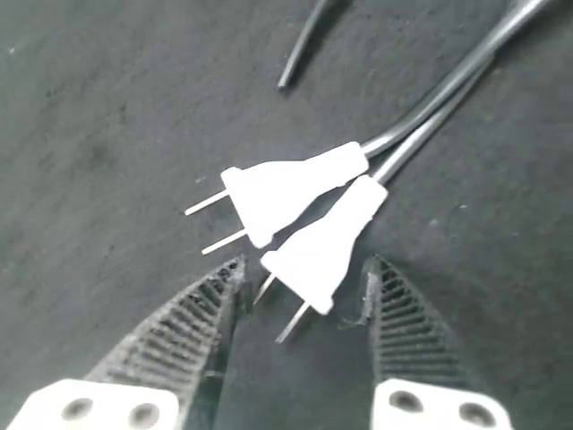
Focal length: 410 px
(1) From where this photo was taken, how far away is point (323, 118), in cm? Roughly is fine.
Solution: approx. 12 cm
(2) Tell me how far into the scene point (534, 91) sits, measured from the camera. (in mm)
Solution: approx. 105 mm
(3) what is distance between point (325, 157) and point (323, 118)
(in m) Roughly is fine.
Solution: approx. 0.01 m
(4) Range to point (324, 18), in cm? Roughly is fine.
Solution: approx. 11 cm
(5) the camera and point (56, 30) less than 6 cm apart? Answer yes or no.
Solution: no
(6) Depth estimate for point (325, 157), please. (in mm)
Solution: approx. 114 mm
